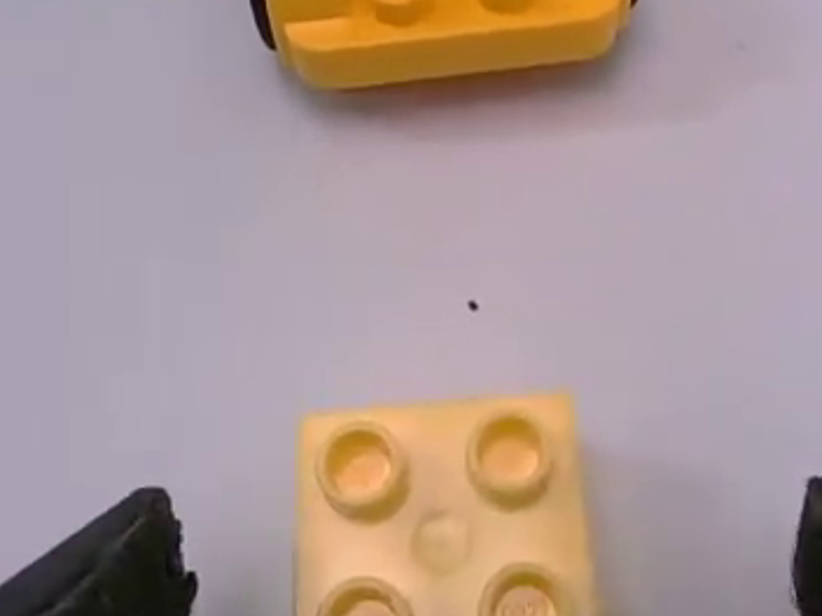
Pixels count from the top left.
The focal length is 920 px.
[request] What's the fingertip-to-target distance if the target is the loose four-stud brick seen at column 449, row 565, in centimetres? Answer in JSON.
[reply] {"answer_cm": 0.5}
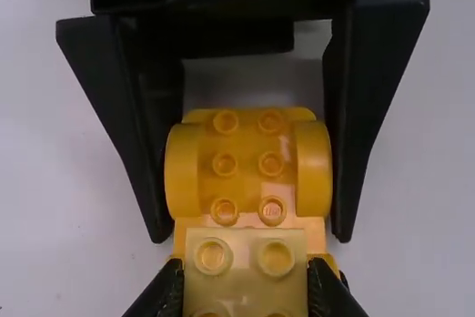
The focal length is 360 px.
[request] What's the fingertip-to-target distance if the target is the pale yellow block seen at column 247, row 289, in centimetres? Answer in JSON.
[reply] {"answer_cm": 0.4}
